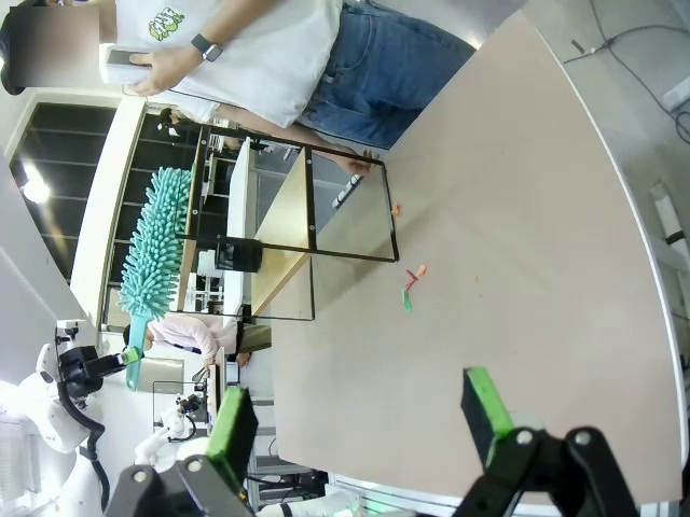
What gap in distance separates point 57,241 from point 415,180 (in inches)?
254.71

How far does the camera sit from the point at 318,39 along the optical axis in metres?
0.683

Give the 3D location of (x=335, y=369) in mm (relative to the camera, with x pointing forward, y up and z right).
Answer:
(833, -229, -21)

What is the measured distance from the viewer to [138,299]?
0.600 metres

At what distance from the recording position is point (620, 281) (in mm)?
293

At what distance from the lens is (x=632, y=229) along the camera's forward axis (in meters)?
0.284

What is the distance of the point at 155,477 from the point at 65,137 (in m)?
7.527

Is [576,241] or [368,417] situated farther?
[368,417]

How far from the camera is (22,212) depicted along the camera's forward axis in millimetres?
2587

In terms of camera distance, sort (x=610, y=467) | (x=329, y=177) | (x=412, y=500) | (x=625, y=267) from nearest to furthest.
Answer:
(x=610, y=467), (x=625, y=267), (x=412, y=500), (x=329, y=177)

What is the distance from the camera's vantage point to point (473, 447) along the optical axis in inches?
17.31

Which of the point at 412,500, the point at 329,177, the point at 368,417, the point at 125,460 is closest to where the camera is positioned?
the point at 368,417

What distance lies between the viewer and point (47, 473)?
8.514 feet

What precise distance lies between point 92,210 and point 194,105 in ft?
19.564

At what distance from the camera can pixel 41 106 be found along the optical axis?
5.089 meters

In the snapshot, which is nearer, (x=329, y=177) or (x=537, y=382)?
(x=537, y=382)

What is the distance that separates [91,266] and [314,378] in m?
5.796

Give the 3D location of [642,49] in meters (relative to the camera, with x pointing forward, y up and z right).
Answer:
(0.863, 0.729, 0.994)

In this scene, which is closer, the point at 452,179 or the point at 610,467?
the point at 610,467

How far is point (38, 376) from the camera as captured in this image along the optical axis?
0.553 meters

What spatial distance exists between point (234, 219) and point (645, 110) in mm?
2297

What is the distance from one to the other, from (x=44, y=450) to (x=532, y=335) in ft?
14.057

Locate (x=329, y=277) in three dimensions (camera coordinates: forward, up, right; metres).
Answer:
(0.902, -0.026, -0.038)
